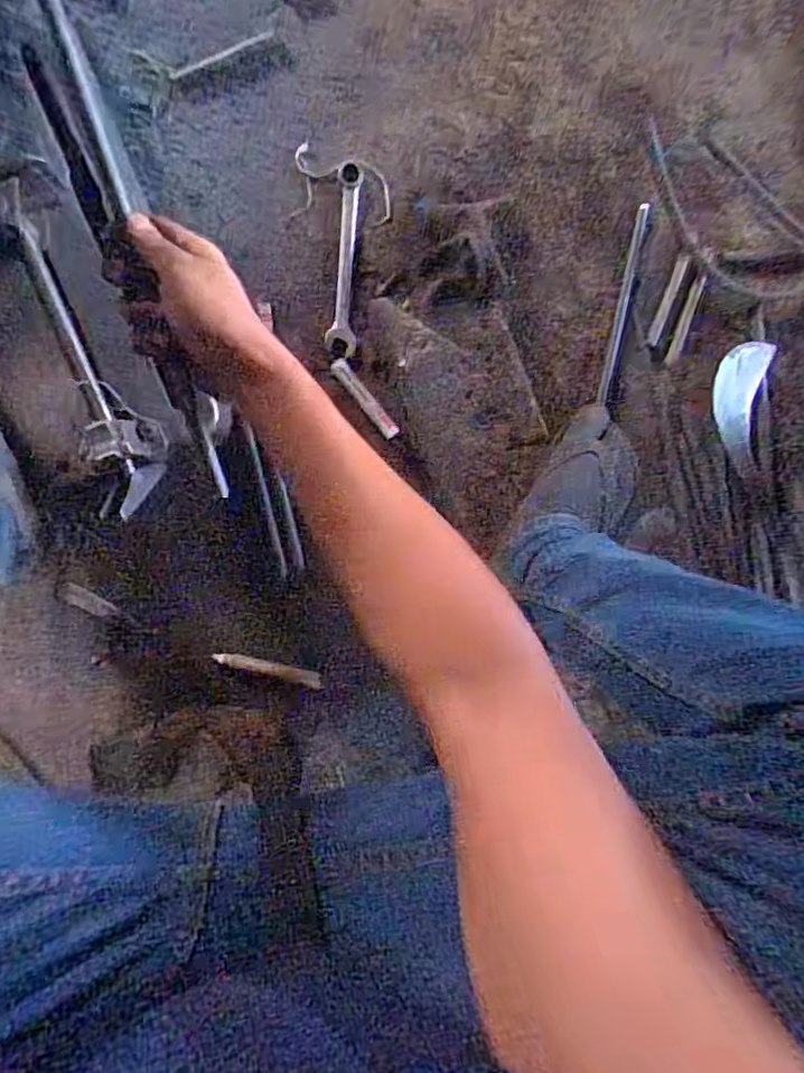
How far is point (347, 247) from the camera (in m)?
0.68
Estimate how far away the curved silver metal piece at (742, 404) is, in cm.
72.3
